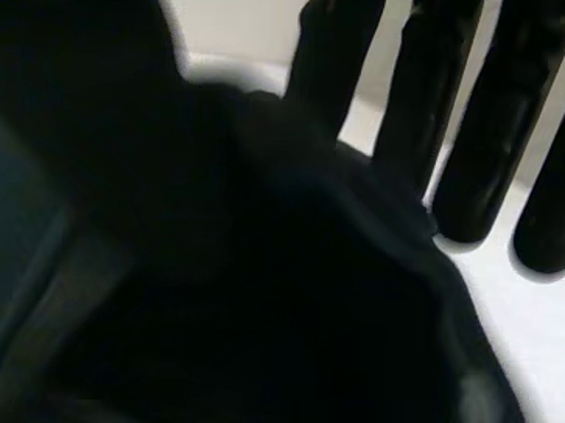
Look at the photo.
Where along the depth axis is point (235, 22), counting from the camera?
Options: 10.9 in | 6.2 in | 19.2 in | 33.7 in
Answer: 33.7 in
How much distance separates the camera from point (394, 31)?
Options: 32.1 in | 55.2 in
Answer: 32.1 in
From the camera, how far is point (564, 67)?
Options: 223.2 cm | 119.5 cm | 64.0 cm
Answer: 64.0 cm
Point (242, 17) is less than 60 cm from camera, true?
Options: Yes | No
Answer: No
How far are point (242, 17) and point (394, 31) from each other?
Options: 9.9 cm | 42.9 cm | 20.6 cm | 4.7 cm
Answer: 20.6 cm
